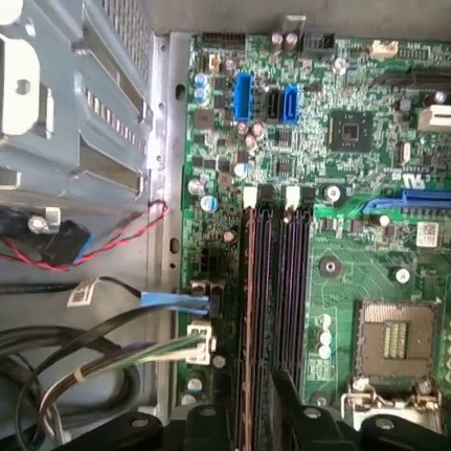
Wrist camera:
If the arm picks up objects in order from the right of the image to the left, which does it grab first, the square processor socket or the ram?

the square processor socket

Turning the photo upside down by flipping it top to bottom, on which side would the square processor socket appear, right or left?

right

